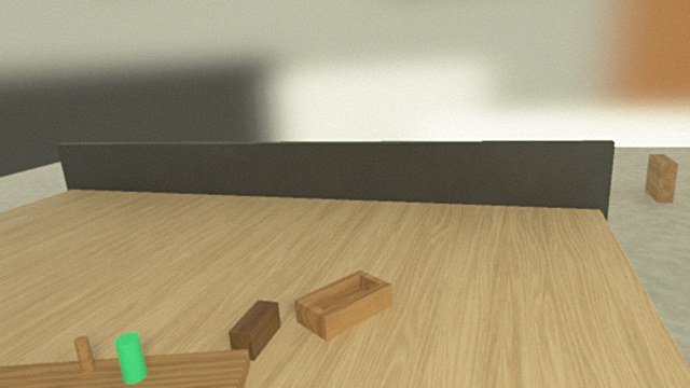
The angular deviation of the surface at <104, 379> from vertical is 90 deg.
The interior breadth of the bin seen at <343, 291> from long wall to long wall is 3.2 cm.
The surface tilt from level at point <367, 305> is 90 deg.
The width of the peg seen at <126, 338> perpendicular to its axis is 1.7 cm.
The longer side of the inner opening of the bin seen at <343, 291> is 7.0 cm.
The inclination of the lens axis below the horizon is 17 deg.
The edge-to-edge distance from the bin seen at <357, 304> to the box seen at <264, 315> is 1.6 cm.
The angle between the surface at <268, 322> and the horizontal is 89 deg.
